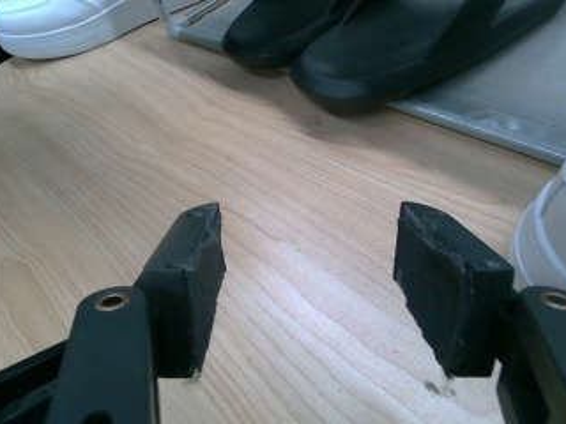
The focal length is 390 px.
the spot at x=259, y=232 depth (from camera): 23.4 cm
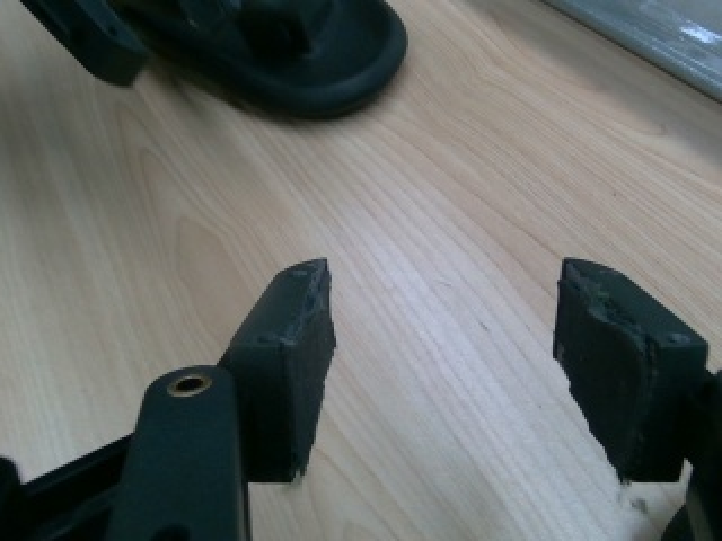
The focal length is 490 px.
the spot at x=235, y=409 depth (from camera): 6.6 cm
